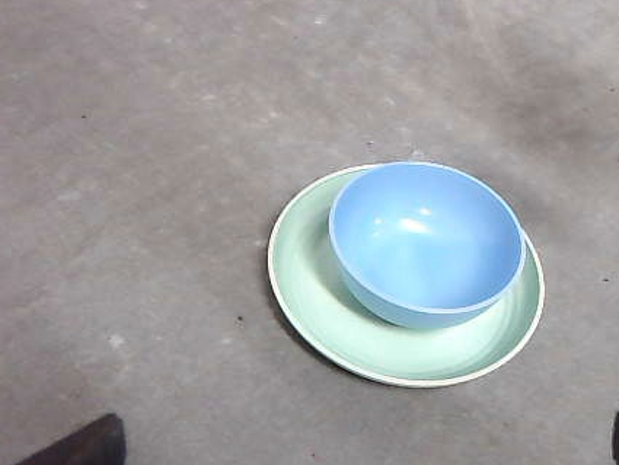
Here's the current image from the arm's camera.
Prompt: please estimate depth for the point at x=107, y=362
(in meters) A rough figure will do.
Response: 0.43 m.

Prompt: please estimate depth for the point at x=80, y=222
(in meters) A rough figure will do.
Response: 0.50 m.

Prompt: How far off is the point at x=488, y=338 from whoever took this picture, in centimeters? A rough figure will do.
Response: 45 cm.

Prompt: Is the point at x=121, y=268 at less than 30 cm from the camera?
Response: No.

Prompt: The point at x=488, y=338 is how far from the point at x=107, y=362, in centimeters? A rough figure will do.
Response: 25 cm.

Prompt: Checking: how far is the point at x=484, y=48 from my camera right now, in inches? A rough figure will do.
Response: 27 in.

